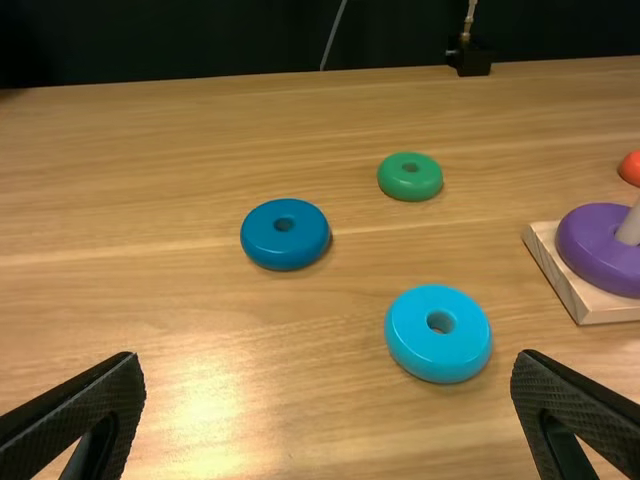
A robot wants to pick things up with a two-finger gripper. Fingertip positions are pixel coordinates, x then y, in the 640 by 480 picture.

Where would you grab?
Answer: [[228, 246], [342, 233]]

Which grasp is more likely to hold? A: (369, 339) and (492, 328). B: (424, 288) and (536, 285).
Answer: A

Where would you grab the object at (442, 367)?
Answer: [[369, 315], [506, 366]]

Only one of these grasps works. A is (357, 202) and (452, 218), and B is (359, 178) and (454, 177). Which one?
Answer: B

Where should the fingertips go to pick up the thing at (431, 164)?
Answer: [[365, 176], [453, 188]]

